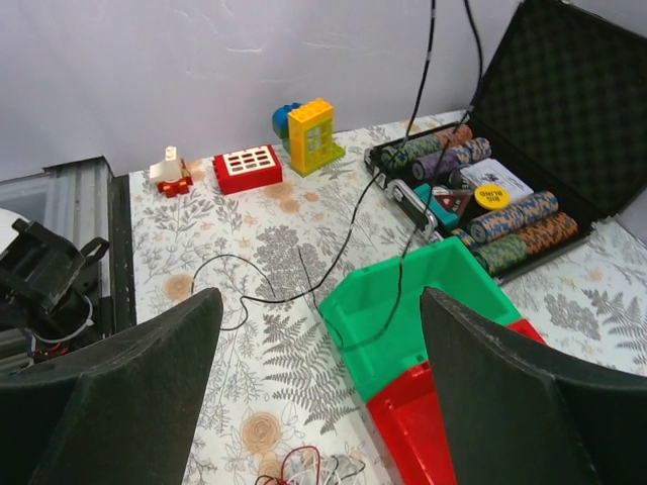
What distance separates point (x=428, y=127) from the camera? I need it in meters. 0.759
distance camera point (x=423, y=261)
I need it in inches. 18.4
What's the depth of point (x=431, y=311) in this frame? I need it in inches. 5.5
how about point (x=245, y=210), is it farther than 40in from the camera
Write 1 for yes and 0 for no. 0
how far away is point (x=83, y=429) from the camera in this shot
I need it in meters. 0.065
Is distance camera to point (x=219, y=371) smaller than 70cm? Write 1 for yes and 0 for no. 1
